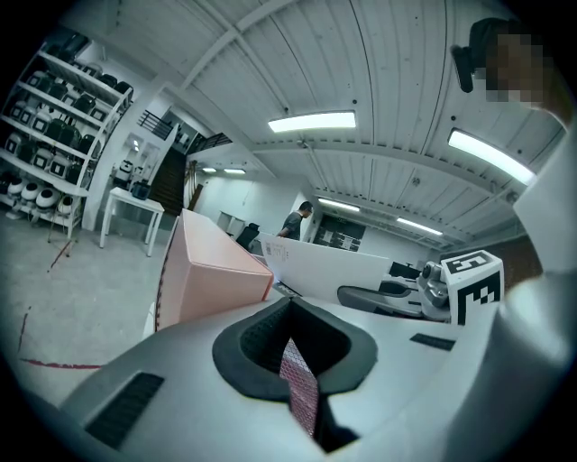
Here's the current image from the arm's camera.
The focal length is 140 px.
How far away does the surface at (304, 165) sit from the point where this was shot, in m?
The depth is 3.16 m.
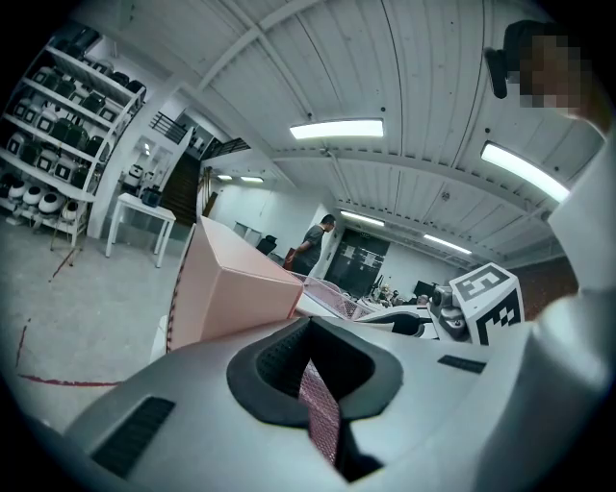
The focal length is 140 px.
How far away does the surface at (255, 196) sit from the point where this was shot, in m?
The depth is 4.46 m.
